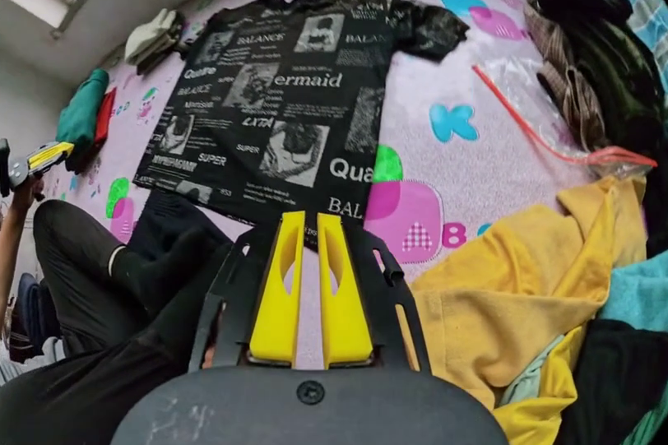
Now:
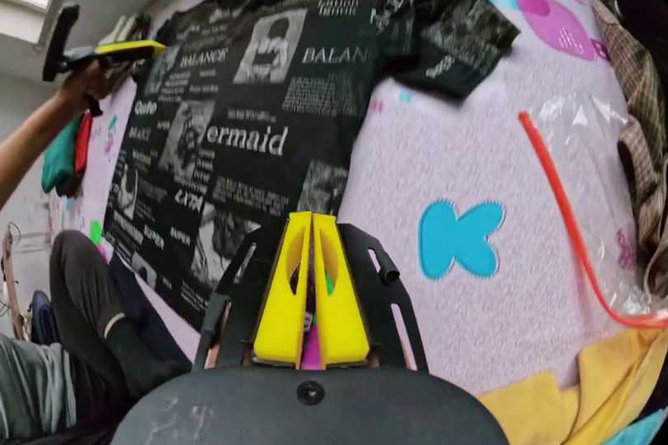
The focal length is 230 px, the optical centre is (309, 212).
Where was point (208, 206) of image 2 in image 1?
[279, 122]
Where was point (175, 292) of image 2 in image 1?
[236, 196]
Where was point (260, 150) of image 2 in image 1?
[322, 86]
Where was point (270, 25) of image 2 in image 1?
[317, 21]
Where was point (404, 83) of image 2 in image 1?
[408, 52]
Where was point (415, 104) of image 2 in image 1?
[415, 62]
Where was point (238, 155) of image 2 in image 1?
[304, 90]
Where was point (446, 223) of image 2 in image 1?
[443, 113]
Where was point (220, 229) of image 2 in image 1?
[291, 134]
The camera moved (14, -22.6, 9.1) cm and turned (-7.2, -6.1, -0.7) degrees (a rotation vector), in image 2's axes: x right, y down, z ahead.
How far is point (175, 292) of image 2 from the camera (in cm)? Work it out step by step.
In image 1: (236, 196)
Lens distortion: too large to triangulate
Estimated depth ≈ 35.3 cm
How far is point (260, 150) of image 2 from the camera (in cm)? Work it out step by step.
In image 1: (322, 86)
Lens distortion: too large to triangulate
Estimated depth ≈ 29.5 cm
